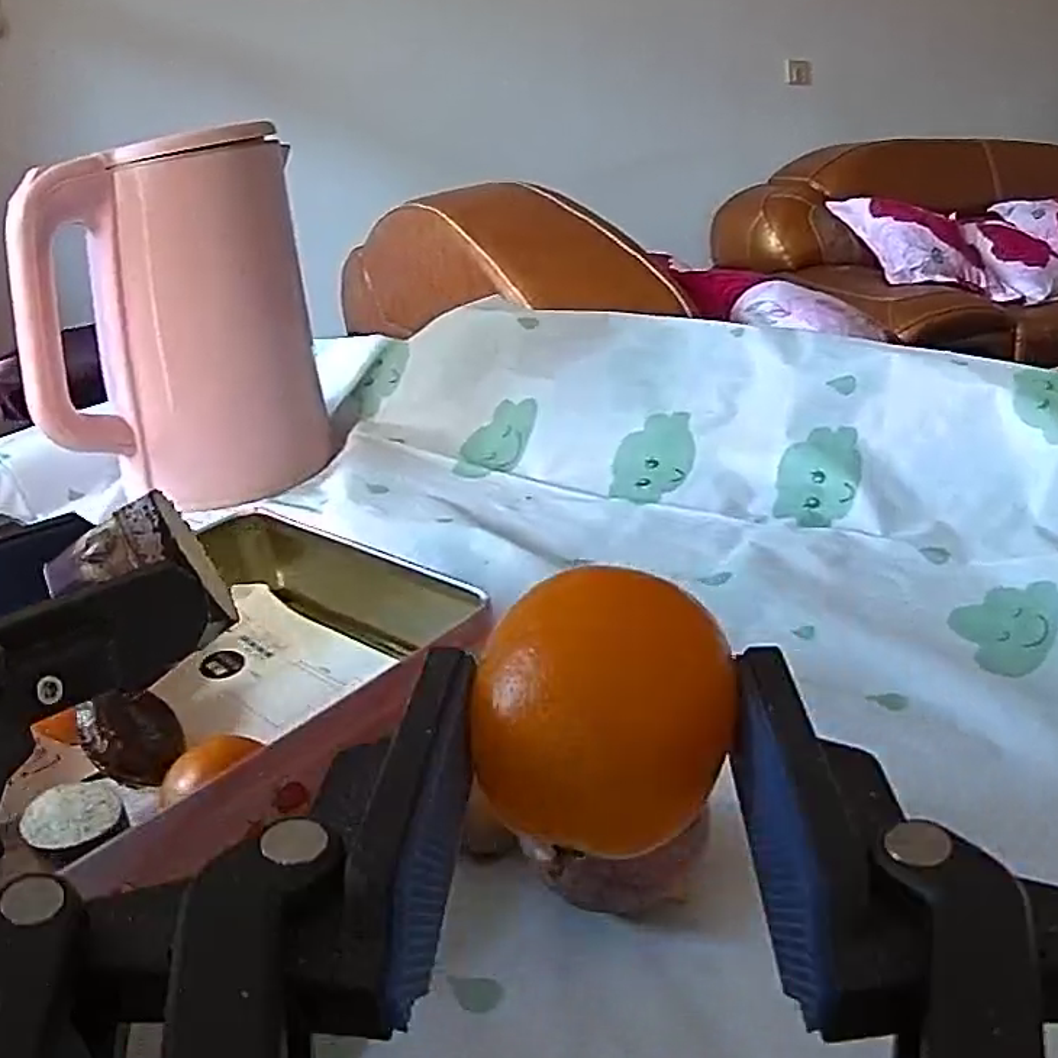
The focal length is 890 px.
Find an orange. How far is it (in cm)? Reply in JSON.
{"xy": [605, 690], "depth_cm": 10.4}
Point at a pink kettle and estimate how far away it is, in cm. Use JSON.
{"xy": [219, 416], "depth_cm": 47.3}
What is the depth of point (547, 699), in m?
0.105
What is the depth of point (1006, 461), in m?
0.388
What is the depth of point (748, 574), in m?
0.366
